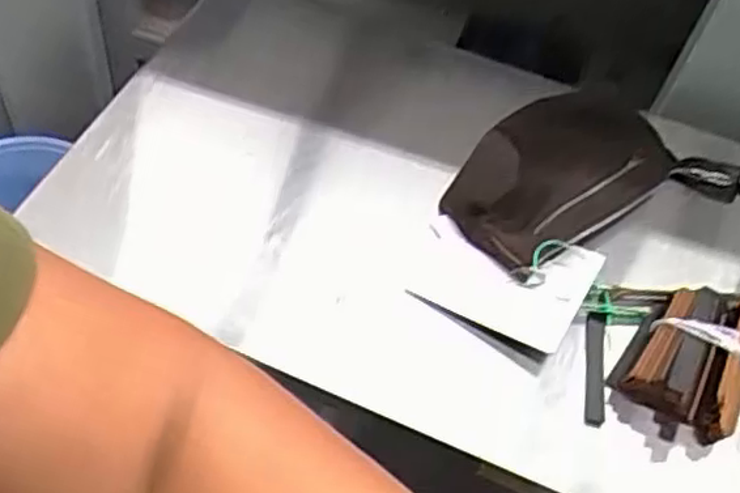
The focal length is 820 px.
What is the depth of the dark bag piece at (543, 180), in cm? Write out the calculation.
Edge pixels: (463, 237), (640, 113)
Real span ≈ 20.9 cm
Span in pixels = sqrt((640 - 463)^2 + (237 - 113)^2) = 216 px
Depth = focal length * real span / span in pixels = 820 * 20.9 / 216 = 79.3 cm
